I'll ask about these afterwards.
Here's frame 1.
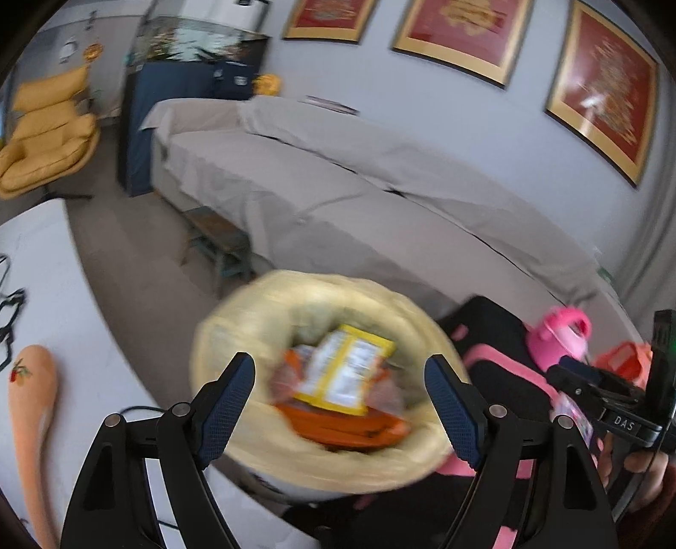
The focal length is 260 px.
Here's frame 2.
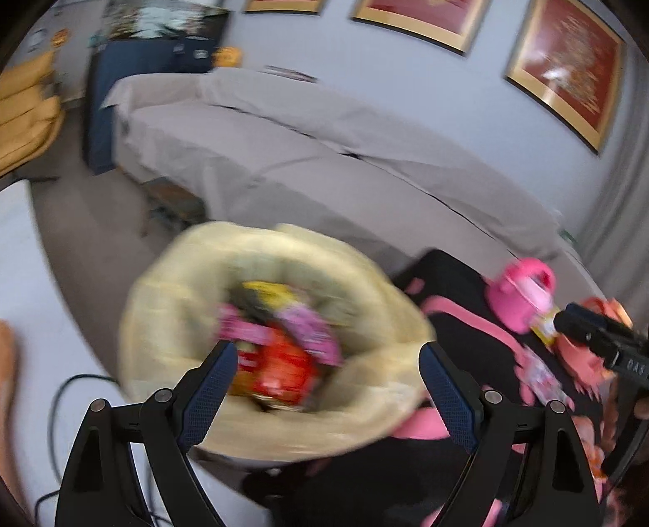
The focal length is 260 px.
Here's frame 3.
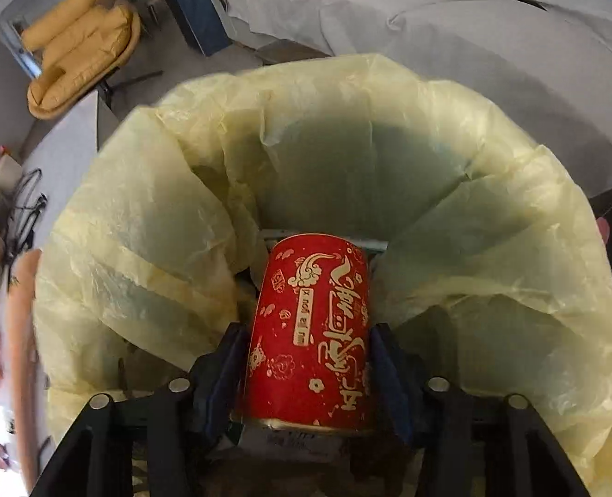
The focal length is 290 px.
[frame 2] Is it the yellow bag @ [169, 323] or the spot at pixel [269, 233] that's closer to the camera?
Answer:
It's the yellow bag @ [169, 323].
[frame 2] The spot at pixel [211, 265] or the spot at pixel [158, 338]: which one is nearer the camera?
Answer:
The closer one is the spot at pixel [158, 338].
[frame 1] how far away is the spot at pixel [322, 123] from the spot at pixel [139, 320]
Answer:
About 50.7 inches apart.
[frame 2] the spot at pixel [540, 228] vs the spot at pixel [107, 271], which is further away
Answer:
That would be the spot at pixel [540, 228].
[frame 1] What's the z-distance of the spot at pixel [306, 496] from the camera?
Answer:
That's 8.3 inches.
